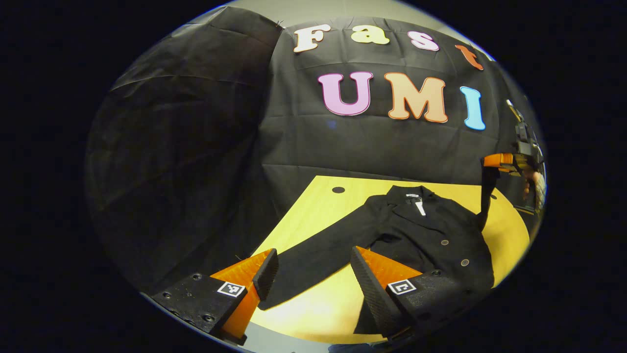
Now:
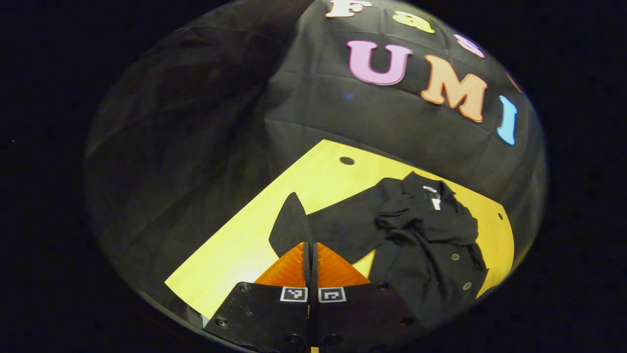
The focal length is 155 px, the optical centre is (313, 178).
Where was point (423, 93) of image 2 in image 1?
[390, 113]
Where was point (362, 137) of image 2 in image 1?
[348, 165]
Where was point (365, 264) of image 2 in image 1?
hidden
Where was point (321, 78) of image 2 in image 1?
[301, 120]
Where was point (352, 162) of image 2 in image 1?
[343, 189]
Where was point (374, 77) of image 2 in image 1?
[347, 109]
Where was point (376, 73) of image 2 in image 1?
[348, 104]
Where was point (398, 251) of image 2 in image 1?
[389, 247]
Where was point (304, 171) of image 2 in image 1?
[306, 204]
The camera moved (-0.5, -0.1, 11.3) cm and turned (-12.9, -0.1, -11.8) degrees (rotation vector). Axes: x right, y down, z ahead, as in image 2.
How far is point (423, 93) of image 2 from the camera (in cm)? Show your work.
Match in image 1: (390, 113)
Lens distortion: too large to triangulate
Depth ≈ 43.7 cm
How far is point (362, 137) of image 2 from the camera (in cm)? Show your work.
Match in image 1: (348, 165)
Lens distortion: too large to triangulate
Depth ≈ 69.4 cm
